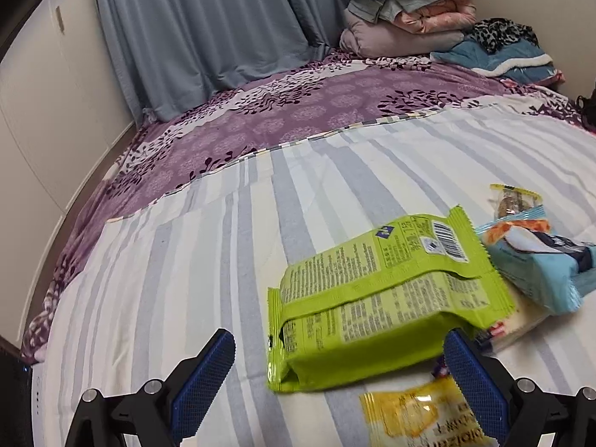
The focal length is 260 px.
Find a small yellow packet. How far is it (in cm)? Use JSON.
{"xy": [425, 426], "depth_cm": 11.9}
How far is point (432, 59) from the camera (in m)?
0.86
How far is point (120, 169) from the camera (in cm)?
69.7
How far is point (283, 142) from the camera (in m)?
0.54
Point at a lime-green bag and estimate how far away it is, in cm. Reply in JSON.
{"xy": [382, 295], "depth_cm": 12.5}
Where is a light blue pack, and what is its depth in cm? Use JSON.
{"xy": [548, 269], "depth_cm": 10.5}
